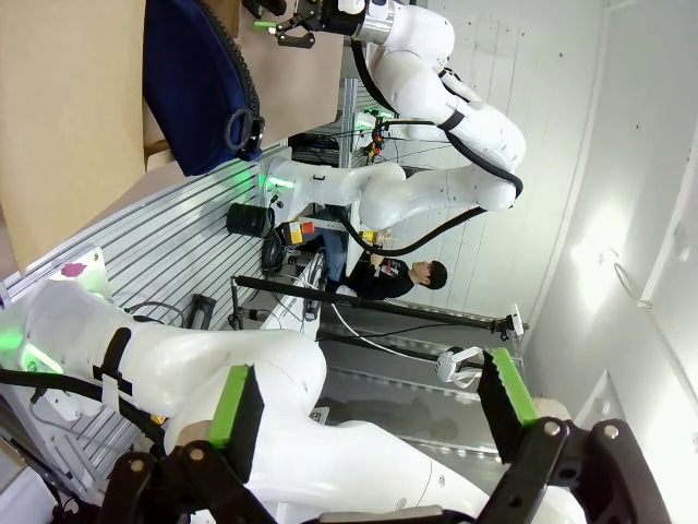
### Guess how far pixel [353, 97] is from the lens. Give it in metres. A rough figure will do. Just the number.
1.9

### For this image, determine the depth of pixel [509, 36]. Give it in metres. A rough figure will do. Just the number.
2.8

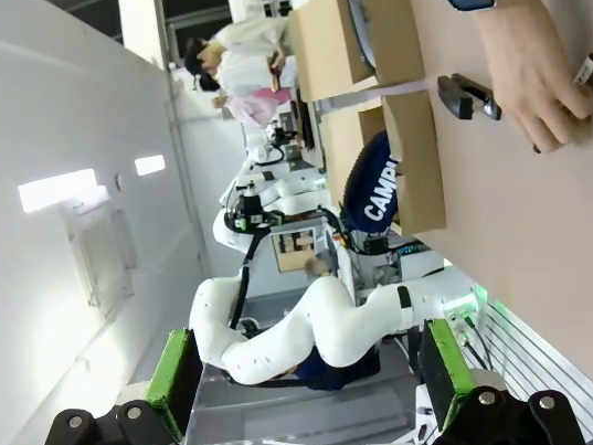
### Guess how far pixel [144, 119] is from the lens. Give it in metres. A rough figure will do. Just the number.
4.7

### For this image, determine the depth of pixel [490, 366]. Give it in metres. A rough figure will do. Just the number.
0.8

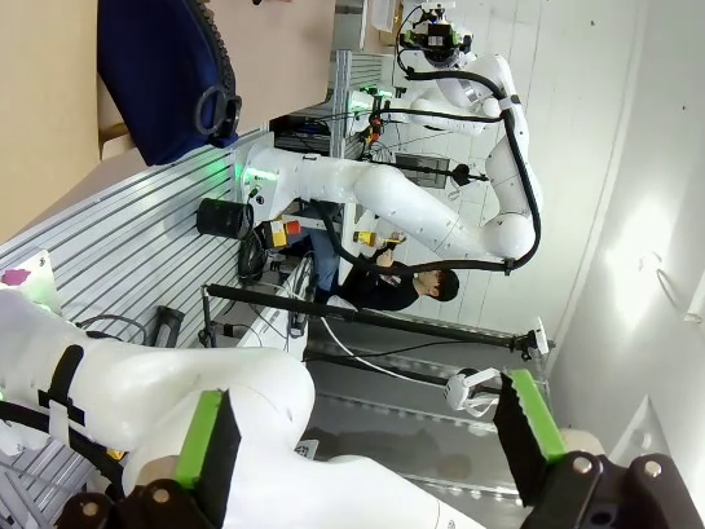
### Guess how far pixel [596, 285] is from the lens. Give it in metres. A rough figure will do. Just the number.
3.2

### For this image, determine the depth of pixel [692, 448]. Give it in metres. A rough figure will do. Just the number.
1.6

